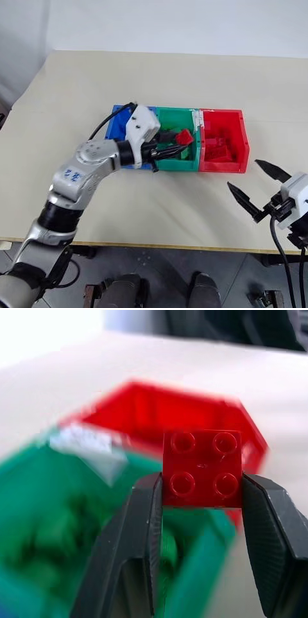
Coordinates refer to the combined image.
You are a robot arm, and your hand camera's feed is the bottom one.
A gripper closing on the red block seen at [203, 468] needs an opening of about 29 millimetres.
